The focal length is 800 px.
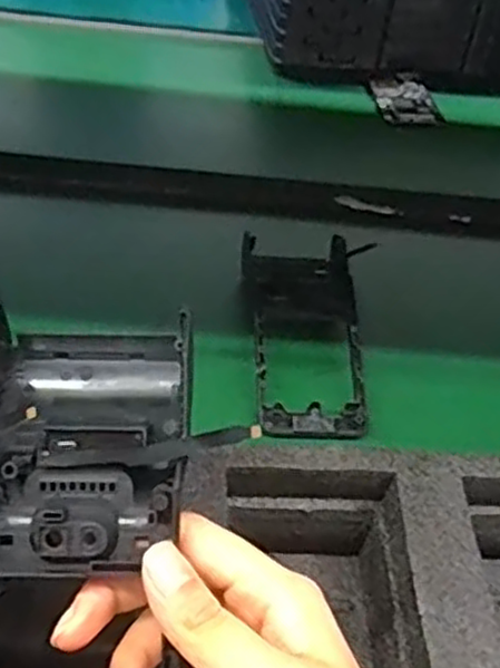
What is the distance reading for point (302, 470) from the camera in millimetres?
381

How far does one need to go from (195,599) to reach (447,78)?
0.817 m

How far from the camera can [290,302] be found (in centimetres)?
55.8

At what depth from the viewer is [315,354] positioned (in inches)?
22.49

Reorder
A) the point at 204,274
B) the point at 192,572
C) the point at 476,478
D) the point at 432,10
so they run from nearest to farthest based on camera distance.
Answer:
the point at 192,572
the point at 476,478
the point at 204,274
the point at 432,10

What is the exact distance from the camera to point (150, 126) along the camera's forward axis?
2.858ft

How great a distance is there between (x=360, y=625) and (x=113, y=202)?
42.9 centimetres

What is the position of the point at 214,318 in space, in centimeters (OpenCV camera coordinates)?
(-3.0, -1.3, 66.0)

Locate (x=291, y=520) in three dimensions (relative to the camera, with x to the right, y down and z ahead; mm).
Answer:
(21, 93, 398)

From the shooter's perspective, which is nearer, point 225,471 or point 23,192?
point 225,471

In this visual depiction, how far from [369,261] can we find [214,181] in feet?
0.500

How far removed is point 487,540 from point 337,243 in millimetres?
271

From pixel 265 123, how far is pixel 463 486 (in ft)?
1.933

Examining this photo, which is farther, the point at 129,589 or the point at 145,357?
the point at 145,357

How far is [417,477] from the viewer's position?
0.383 meters

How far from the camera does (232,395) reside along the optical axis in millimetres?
553

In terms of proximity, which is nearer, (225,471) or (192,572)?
(192,572)

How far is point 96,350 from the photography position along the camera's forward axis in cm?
31.5

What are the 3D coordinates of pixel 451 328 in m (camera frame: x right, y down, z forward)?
(0.180, -0.005, 0.717)

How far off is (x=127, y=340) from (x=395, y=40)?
0.700 metres

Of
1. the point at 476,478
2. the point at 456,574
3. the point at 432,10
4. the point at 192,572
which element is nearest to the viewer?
the point at 192,572

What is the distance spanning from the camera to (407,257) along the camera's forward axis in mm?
694

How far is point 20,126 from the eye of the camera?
856 millimetres
